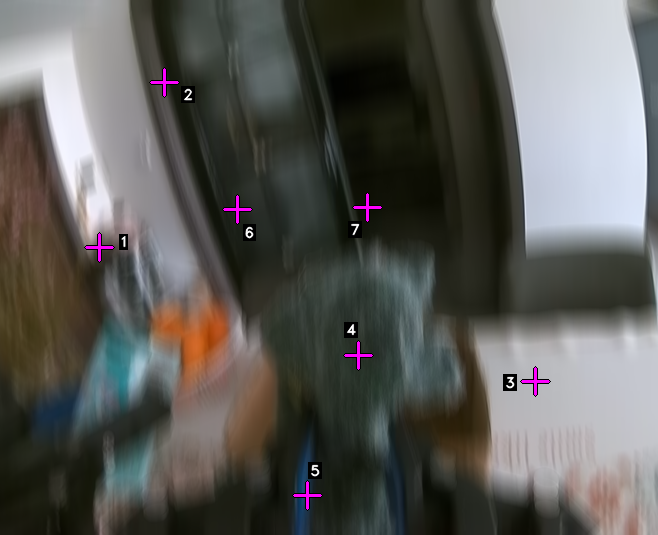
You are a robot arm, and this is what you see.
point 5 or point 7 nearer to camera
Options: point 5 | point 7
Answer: point 5
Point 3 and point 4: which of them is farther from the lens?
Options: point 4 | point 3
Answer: point 3
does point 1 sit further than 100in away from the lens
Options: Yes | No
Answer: No
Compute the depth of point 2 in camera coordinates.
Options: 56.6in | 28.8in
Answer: 56.6in
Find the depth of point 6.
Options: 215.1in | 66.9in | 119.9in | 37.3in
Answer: 66.9in
